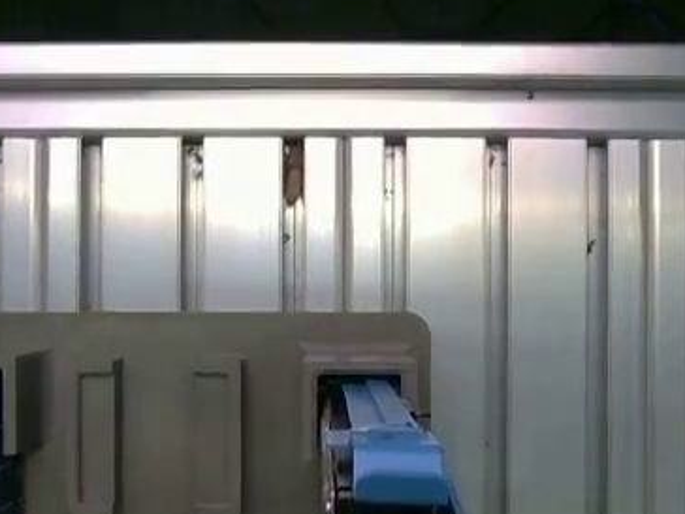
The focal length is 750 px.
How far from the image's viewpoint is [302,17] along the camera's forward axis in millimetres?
1137

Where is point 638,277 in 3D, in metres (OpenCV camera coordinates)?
(0.117, 0.008, 0.294)

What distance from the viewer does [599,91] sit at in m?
0.297

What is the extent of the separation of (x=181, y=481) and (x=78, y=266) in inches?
3.64

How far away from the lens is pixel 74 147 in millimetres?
295

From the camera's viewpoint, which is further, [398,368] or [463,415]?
[463,415]

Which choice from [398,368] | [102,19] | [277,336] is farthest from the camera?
[102,19]

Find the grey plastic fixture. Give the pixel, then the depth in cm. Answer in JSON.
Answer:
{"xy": [153, 368], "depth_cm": 28.2}

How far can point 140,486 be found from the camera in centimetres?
28.0

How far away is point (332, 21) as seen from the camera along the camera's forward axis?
44.76 inches

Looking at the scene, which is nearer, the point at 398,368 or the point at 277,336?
the point at 398,368

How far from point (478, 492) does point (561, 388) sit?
5.2 cm

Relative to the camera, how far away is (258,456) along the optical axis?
0.280 metres

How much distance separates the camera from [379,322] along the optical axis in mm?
285

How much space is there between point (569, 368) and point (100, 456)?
0.182 m

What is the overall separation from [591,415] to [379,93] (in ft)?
0.500

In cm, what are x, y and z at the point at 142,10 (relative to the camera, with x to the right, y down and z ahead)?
(-30.4, -37.4, 113.9)

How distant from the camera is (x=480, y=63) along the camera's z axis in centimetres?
29.5
